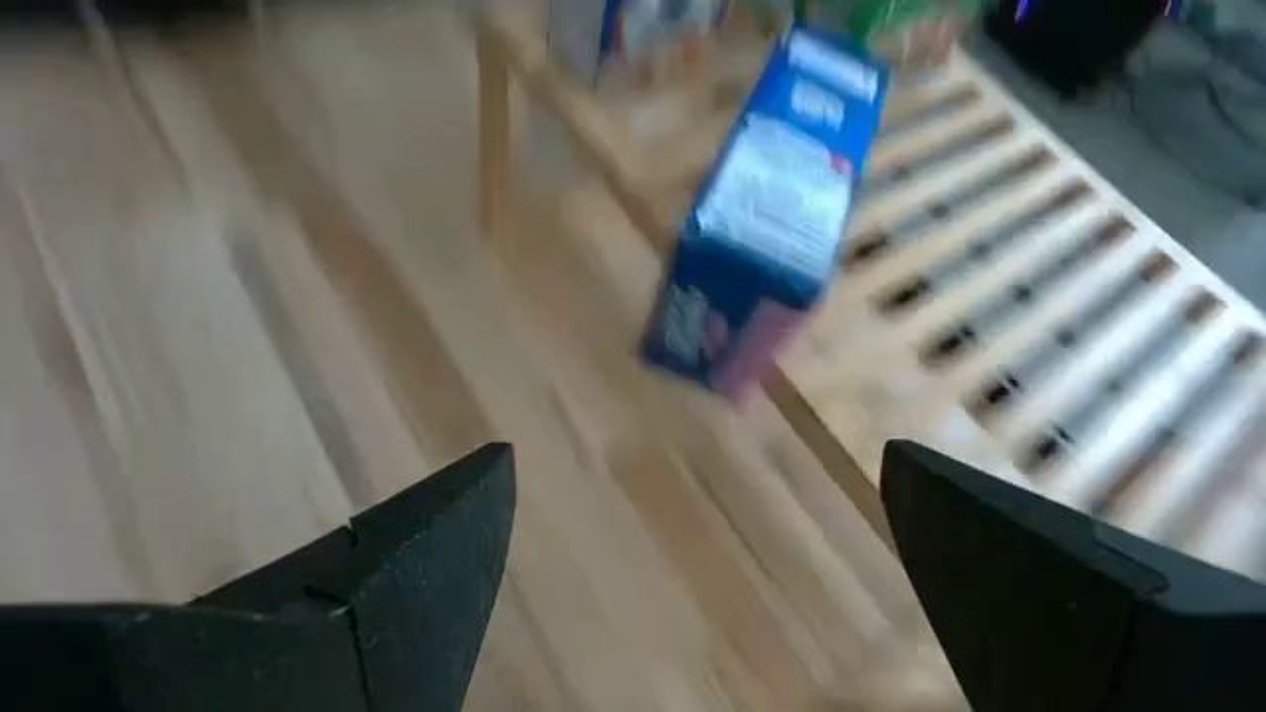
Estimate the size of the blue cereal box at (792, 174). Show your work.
True size ≈ 13.1 cm
Opposite edges: (701, 383), (849, 44)
Size in pixels = √((849 - 701)² + (383 - 44)²) = 370 px
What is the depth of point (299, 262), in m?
0.419
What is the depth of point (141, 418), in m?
0.348
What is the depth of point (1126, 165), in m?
2.255
